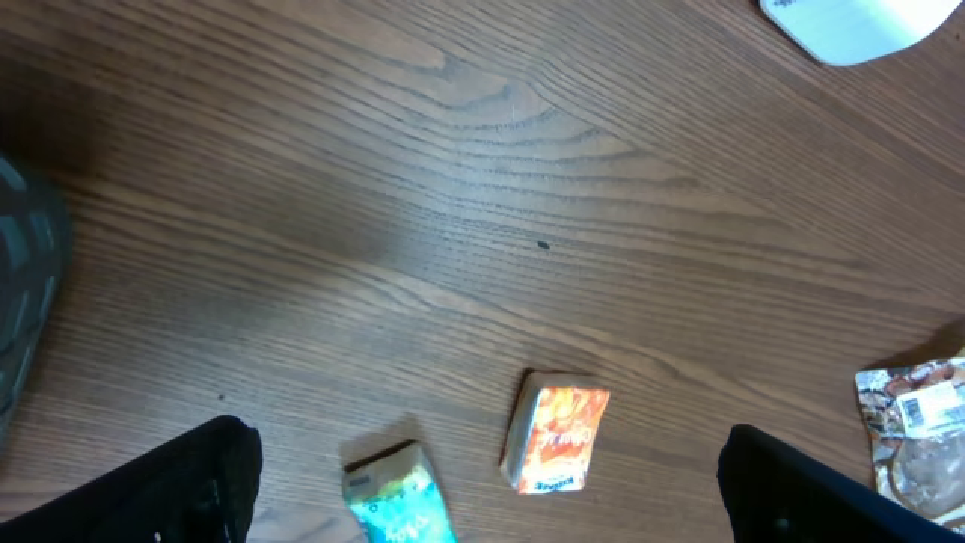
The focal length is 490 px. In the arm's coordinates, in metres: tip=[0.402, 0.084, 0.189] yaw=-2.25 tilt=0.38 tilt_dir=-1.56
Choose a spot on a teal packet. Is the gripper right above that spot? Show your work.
Teal packet: at (389, 489)
Spot straight below the gripper: (381, 261)
Error right in the picture ≈ -0.003 m
Error up in the picture ≈ -0.128 m
Picture right, in the arm's axes = (cos(yaw), sin(yaw)) = (cos(-2.25), sin(-2.25)) = (-0.628, -0.778)
Picture up, in the arm's axes = (-sin(yaw), cos(yaw)) = (0.778, -0.628)
Move = error right · picture right + error up · picture up = -0.003 · (-0.628, -0.778) + (-0.128) · (0.778, -0.628) = (-0.098, 0.083) m
New position = tip + move = (0.402, 0.084) + (-0.098, 0.083) = (0.304, 0.167) m
Length of the move = √((-0.098)² + 0.083²) = 0.128 m
Lined up (within 0.02 m)? 0.128 ≥ 0.02, so no
